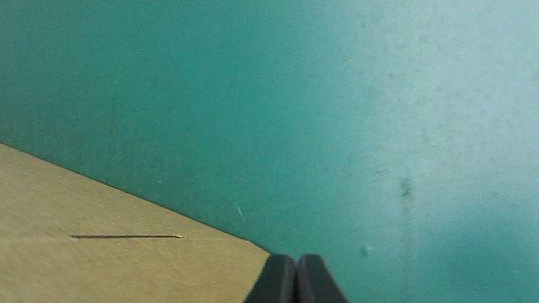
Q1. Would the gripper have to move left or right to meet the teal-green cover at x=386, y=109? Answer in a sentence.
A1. To center on the teal-green cover at x=386, y=109, the arm must translate right.

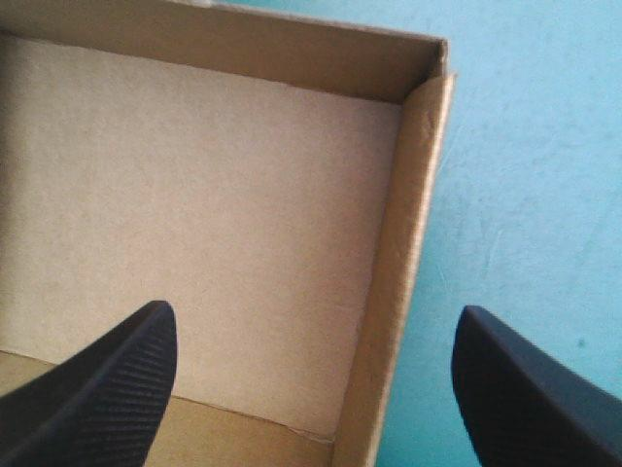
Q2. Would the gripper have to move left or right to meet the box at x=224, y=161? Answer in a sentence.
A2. To center on the box at x=224, y=161, the arm must translate left.

